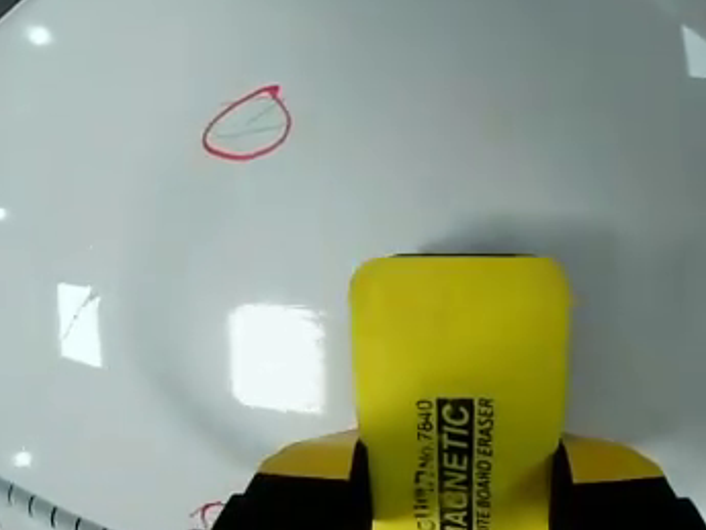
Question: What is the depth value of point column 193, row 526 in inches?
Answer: Point column 193, row 526 sits about 6.3 inches away.

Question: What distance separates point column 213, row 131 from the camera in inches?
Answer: I'd estimate 6.0 inches.

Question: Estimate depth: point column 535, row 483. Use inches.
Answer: Approximately 3.2 inches.

